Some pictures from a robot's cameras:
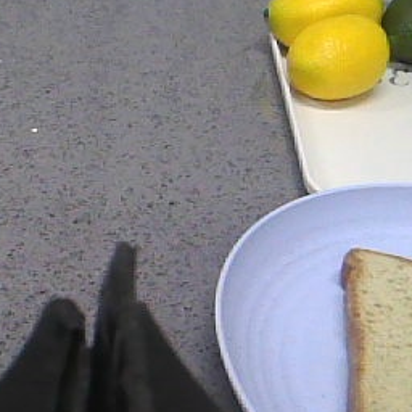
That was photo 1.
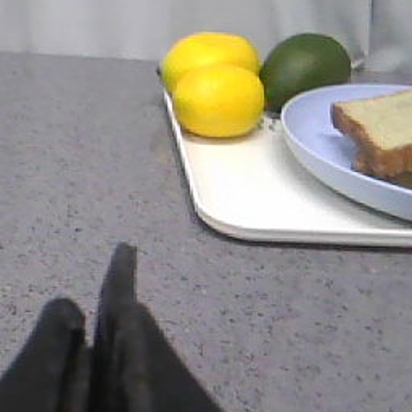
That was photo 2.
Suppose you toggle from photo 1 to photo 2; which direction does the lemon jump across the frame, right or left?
Left.
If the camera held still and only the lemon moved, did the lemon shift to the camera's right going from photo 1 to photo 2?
No.
